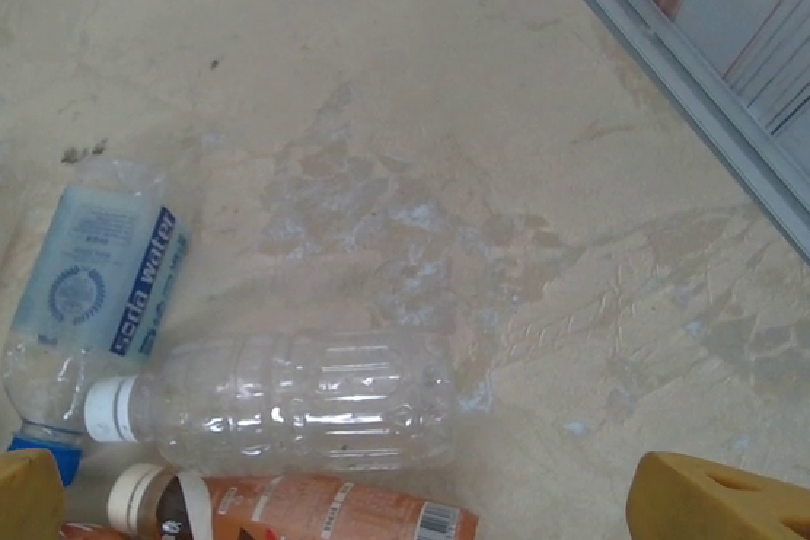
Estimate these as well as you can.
Scanning the photo from right to left, which object comes up first: the white-capped bottle seen at <332, 402> or the white cap seen at <108, 395>? the white-capped bottle
Trimming the picture from its right side, which would disappear sooner: the white cap seen at <108, 395> or the white-capped bottle seen at <332, 402>? the white-capped bottle
